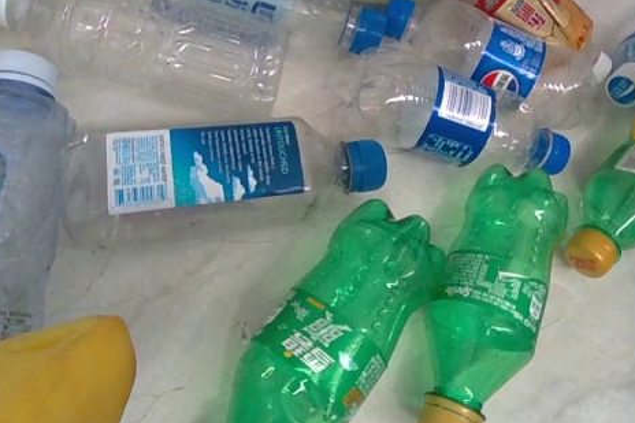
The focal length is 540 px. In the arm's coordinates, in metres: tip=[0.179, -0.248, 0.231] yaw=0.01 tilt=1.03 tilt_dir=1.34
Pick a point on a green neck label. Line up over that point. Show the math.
Green neck label: at (319, 345)
Where the gripper would land: (253, 411)
Gap right in the image ≈ 0.023 m
Gap up in the image ≈ 0.026 m
Image right, in the arm's axes = (cos(yaw), sin(yaw)) = (cos(0.01), sin(0.01)) = (1.000, 0.010)
Image up, in the arm's axes = (-sin(yaw), cos(yaw)) = (-0.010, 1.000)
Move = gap right · image right + gap up · image up = 0.023 · (1.000, 0.010) + 0.026 · (-0.010, 1.000) = (0.023, 0.026) m
Goal = tip + move = (0.179, -0.248) + (0.023, 0.026) = (0.202, -0.222) m
Length of the move = √(0.023² + 0.026²) = 0.035 m
Lined up before the move (within 0.02 m)? 0.035 ≥ 0.02, so no
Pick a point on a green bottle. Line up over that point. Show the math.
Green bottle: at (490, 297)
Where the gripper would land: (253, 411)
Gap right in the image ≈ 0.111 m
Gap up in the image ≈ 0.053 m
Image right, in the arm's axes = (cos(yaw), sin(yaw)) = (cos(0.01), sin(0.01)) = (1.000, 0.010)
Image up, in the arm's axes = (-sin(yaw), cos(yaw)) = (-0.010, 1.000)
Move = gap right · image right + gap up · image up = 0.111 · (1.000, 0.010) + 0.053 · (-0.010, 1.000) = (0.110, 0.054) m
Goal = tip + move = (0.179, -0.248) + (0.110, 0.054) = (0.289, -0.194) m
Length of the move = √(0.110² + 0.054²) = 0.123 m
Lined up before the move (within 0.02 m)? 0.123 ≥ 0.02, so no
